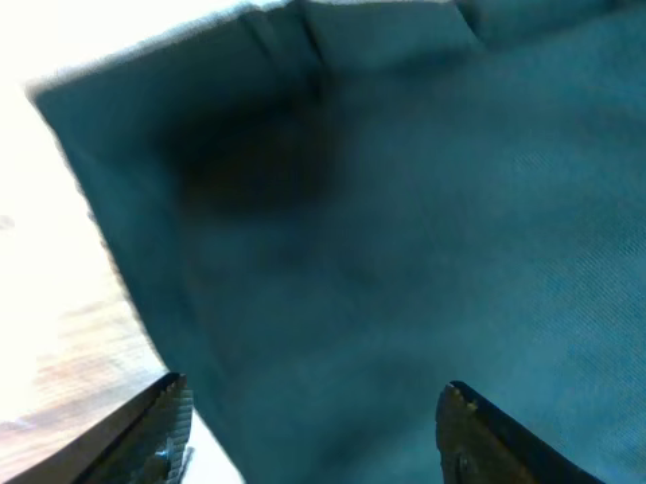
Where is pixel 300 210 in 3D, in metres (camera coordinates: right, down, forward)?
(-0.007, -0.010, 0.134)

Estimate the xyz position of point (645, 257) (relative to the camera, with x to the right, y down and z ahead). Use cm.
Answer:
(10.5, 0.5, 14.3)

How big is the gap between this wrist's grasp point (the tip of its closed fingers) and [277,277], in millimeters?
51

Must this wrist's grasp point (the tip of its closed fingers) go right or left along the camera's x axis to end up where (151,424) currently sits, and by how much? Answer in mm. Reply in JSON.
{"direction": "left", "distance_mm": 28}

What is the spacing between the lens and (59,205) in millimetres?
143

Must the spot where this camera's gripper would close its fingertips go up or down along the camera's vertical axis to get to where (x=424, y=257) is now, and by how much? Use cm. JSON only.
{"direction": "up", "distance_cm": 2.9}

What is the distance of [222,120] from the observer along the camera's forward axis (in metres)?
0.13

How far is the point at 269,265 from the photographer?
0.14 meters

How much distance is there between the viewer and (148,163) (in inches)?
5.33

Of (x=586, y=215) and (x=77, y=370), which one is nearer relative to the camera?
(x=586, y=215)

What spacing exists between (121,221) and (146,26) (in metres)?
0.06

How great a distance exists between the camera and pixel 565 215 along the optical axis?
13.8cm

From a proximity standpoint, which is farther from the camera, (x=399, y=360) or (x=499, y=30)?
(x=399, y=360)

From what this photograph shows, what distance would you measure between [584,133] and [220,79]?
110mm

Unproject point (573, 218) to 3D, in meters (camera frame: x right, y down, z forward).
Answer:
(0.079, -0.007, 0.139)

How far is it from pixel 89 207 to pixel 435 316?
0.12m

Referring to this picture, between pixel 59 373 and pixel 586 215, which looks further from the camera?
pixel 59 373

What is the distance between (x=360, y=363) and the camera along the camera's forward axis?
0.15 metres

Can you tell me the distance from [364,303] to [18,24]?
0.13 m

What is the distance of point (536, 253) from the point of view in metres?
0.14

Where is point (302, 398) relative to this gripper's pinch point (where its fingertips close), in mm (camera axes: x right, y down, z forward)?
(-5, 21, 58)

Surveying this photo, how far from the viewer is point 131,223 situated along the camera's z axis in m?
0.14

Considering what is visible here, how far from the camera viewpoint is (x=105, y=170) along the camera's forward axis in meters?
0.14

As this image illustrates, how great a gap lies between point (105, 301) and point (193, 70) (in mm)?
87

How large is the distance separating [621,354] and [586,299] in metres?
0.03
